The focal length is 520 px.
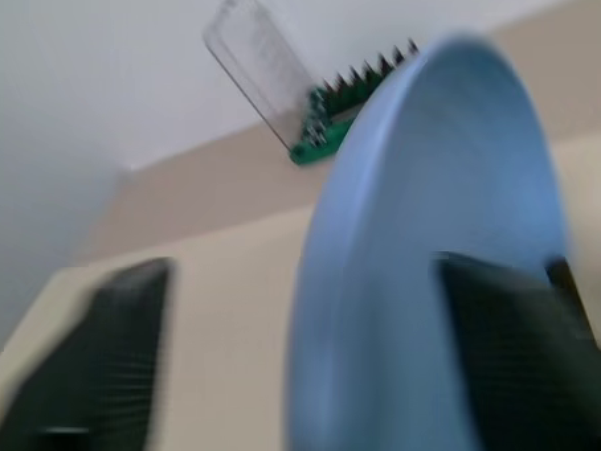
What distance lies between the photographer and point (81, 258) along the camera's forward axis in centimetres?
72.0

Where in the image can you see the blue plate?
(416, 259)

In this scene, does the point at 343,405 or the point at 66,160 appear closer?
the point at 343,405

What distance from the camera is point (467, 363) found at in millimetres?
91

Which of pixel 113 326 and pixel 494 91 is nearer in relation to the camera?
pixel 113 326

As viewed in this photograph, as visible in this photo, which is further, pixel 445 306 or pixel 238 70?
pixel 238 70

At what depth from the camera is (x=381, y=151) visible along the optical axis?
10.8 centimetres

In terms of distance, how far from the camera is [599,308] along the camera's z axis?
26.6 centimetres

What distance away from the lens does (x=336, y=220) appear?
0.331 ft

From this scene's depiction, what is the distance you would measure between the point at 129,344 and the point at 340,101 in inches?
19.89

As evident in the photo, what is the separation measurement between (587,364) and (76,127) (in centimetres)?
79.4

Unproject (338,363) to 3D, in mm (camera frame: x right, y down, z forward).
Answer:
(7, 25, 96)

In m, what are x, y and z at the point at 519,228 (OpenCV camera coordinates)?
(0.088, 0.001, 0.219)

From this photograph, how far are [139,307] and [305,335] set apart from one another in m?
0.031

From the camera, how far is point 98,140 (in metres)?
0.763

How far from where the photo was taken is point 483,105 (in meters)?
0.177

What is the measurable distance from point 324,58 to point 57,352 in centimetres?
57.0

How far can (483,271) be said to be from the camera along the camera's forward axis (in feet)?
0.282
